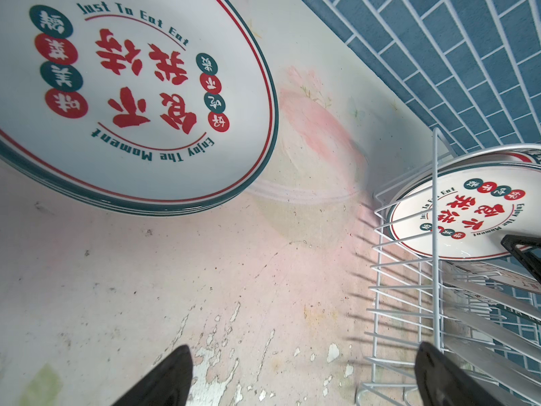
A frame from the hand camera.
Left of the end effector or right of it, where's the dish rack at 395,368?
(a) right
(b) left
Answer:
(a)
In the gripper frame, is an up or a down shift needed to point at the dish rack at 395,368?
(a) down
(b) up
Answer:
(a)
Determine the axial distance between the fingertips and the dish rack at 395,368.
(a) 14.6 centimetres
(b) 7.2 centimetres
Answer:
(a)
